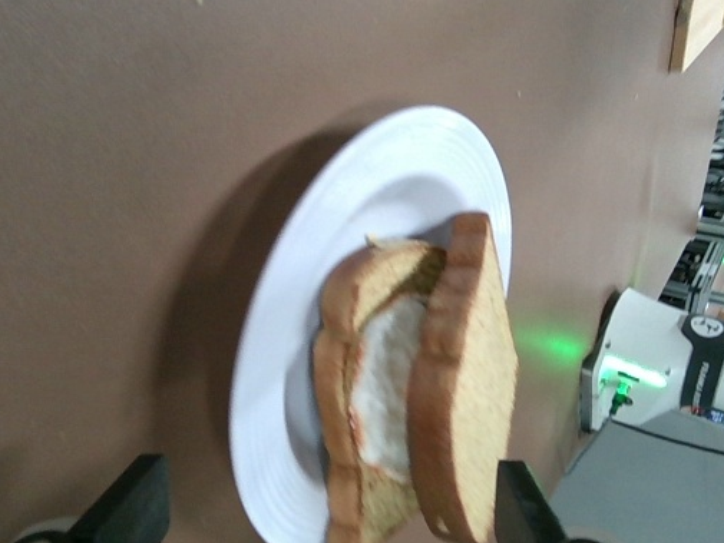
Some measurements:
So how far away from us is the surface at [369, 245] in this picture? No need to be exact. 27cm
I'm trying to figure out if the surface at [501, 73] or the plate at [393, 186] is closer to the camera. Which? the plate at [393, 186]
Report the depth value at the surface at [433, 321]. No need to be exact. 25cm
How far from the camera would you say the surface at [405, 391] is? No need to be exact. 26cm
